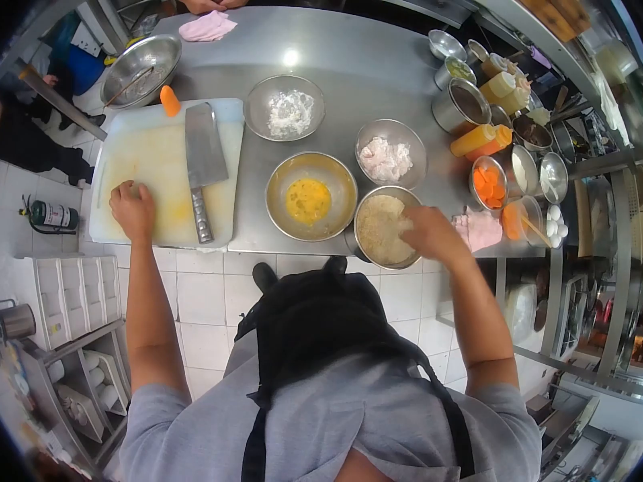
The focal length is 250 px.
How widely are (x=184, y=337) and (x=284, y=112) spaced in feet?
4.492

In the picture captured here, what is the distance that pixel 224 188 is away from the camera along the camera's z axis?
45.3 cm

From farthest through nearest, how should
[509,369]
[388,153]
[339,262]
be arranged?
1. [339,262]
2. [388,153]
3. [509,369]

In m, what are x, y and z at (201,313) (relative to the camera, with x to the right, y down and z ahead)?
(-0.696, 0.416, 1.265)

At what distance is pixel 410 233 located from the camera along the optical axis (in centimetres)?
37.6

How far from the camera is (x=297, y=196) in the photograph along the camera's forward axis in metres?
0.507

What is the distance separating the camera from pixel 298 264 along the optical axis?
1.382 metres

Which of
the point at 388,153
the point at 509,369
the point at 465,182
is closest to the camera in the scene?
the point at 509,369

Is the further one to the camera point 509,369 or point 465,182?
point 465,182

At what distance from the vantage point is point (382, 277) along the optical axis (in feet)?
4.750

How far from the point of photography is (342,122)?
622 mm

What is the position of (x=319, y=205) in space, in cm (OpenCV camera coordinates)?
(-0.4, -7.4, 51.4)

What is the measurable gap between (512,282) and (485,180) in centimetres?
84.9

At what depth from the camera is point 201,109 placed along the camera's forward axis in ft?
1.511

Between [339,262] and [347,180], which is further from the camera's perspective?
[339,262]

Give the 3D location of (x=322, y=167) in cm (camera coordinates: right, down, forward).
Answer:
(0.1, -14.9, 48.7)

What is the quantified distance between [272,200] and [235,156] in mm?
126

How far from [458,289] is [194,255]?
1.336 m

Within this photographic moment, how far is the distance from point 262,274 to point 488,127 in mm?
1219

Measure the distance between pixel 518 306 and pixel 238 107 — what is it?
4.825 ft

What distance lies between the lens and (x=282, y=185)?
1.563ft

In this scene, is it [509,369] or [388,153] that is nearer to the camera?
[509,369]

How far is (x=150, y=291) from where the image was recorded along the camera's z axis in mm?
339
